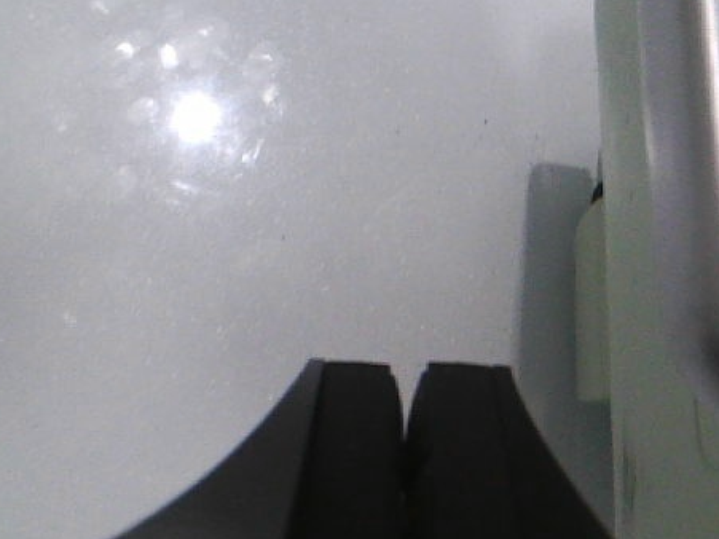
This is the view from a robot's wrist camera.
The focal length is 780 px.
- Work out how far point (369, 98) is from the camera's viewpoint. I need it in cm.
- about 37 centimeters
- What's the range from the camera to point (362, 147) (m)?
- about 0.36 meters
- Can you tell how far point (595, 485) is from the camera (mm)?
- about 332 millimeters
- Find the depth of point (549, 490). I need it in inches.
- about 3 inches
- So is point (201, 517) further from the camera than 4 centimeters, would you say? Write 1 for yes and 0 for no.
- 1
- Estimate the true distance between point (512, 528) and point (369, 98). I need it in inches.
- about 12 inches
